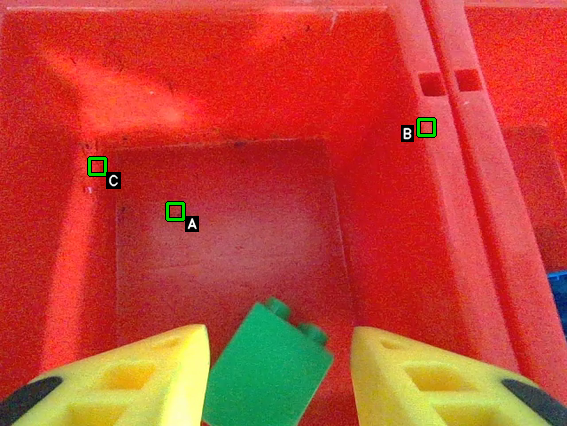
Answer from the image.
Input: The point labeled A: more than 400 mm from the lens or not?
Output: No.
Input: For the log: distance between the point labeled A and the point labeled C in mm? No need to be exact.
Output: ~36 mm.
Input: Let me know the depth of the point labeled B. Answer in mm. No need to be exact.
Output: ~88 mm.
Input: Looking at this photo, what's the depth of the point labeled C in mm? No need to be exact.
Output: ~134 mm.
